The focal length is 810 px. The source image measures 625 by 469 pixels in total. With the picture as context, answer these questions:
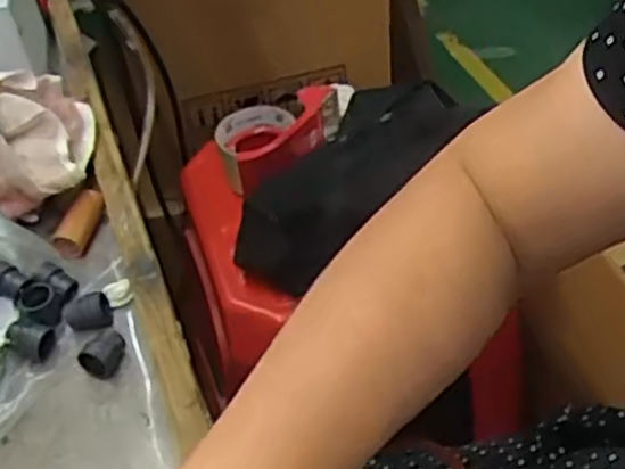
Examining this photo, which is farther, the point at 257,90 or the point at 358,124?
the point at 257,90

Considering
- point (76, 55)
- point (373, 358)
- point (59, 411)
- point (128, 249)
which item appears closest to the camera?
point (373, 358)

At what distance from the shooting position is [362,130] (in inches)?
27.34

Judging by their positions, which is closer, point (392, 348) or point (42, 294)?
point (392, 348)

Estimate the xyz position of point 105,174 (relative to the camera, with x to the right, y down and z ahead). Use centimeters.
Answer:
(-14.5, -4.2, 57.1)

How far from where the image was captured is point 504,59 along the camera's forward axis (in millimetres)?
1977

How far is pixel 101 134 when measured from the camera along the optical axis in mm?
610

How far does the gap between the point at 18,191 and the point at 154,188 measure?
490 mm

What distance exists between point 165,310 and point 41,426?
0.308 feet

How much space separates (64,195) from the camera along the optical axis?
1.863 ft

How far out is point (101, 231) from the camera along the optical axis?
1.851 feet

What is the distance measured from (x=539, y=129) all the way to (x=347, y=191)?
342 mm

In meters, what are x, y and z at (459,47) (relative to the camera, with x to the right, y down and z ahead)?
(0.350, -0.446, 1.922)

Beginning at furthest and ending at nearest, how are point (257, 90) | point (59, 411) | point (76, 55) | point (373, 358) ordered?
1. point (257, 90)
2. point (76, 55)
3. point (59, 411)
4. point (373, 358)

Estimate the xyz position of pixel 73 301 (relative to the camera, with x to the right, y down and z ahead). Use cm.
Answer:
(-14.8, 4.1, 50.8)

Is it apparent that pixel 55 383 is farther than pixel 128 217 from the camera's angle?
No

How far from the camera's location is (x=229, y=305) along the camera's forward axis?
757mm

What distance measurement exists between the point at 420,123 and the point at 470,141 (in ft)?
1.099

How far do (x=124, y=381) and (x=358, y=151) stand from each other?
0.299 m

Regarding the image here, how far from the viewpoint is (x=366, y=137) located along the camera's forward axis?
69.1 centimetres

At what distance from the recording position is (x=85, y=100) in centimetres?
63.7

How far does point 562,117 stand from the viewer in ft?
1.091

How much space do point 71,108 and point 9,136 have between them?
3.10 inches
